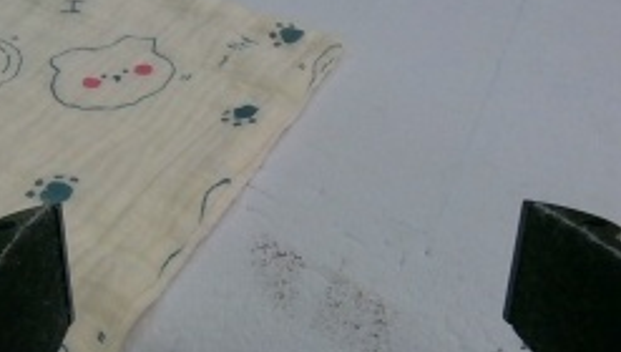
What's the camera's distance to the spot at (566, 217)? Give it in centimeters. 9 centimeters
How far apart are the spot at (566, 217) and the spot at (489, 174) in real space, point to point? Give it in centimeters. 13 centimeters
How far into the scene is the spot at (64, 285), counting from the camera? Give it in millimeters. 94 millimeters
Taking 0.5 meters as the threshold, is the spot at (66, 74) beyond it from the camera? no
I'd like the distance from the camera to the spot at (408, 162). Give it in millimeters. 220 millimeters
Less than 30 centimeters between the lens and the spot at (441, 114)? yes
